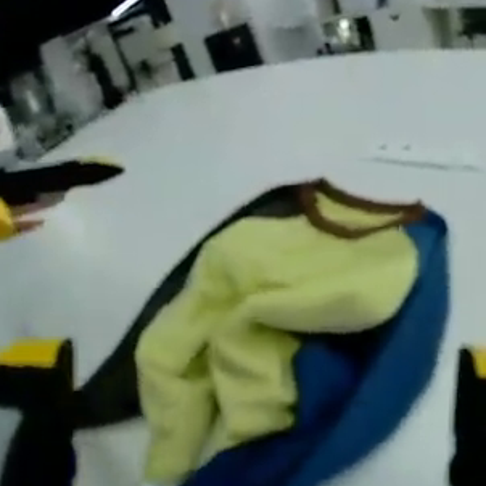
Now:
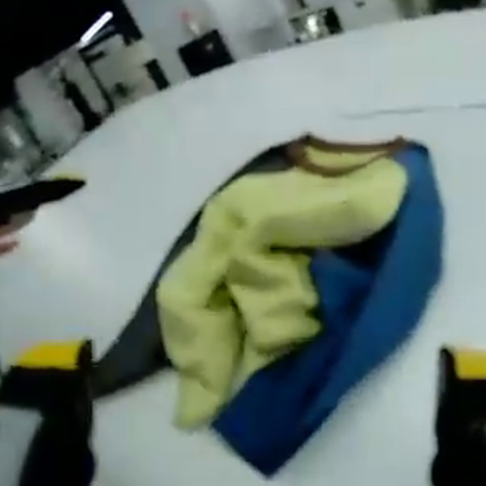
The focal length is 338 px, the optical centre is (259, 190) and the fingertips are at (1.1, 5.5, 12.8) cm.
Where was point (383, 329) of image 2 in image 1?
[362, 431]
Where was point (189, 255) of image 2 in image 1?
[174, 306]
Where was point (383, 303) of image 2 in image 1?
[367, 404]
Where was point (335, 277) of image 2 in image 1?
[319, 375]
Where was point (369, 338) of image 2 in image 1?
[342, 442]
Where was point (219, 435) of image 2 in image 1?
out of view
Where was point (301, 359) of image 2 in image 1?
[271, 449]
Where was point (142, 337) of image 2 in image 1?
[120, 378]
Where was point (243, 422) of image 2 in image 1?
out of view
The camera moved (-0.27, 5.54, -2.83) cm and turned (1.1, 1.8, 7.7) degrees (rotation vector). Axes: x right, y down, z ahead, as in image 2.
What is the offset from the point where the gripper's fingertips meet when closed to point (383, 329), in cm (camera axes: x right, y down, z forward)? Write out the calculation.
In image 1: (362, 431)
Lens distortion: too large to triangulate
Depth: about 18.2 cm
Right of the camera: about 7.5 cm
Down from the camera: about 8.3 cm
From the fingertips = (right, down, depth) - fingertips = (7.5, 8.3, 18.2) - (1.1, 5.5, 12.8) = (6.4, 2.8, 5.4) cm
Between the fingers? no
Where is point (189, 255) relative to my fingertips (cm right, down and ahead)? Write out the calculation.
In image 1: (174, 306)
Lens distortion: too large to triangulate
Depth: about 28.6 cm
Right of the camera: about -6.1 cm
Down from the camera: about 5.6 cm
From the fingertips = (right, down, depth) - fingertips = (-6.1, 5.6, 28.6) - (1.1, 5.5, 12.8) = (-7.2, 0.1, 15.8) cm
Between the fingers? no
